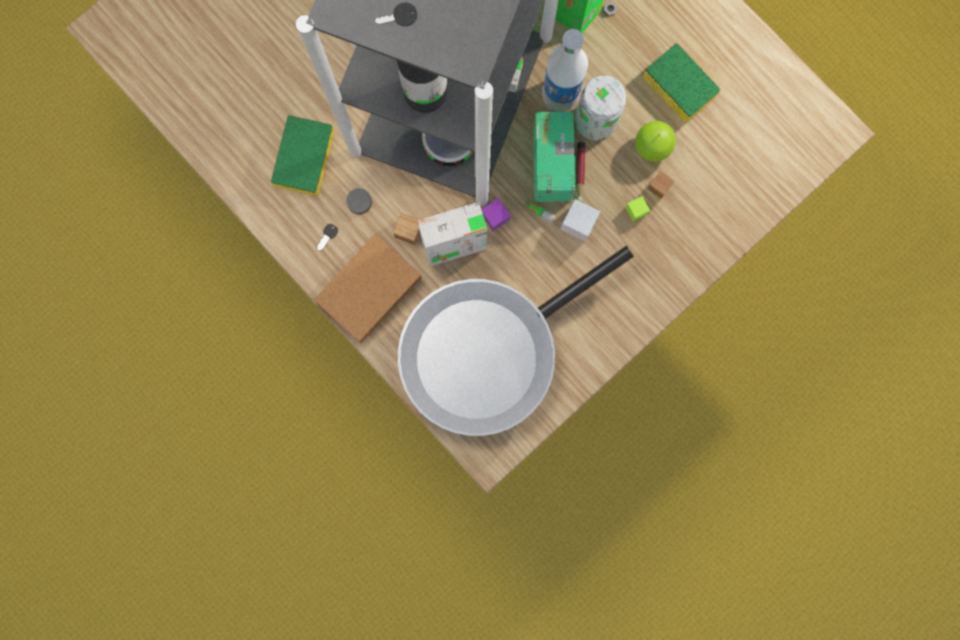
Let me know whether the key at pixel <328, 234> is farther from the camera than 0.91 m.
yep
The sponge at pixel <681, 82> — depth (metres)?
roughly 1.73 m
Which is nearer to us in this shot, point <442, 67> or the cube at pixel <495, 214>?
point <442, 67>
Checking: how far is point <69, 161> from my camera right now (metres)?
roughly 2.51 m
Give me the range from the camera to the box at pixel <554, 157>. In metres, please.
roughly 1.67 m
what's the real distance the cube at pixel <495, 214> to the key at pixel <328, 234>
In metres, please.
roughly 0.27 m
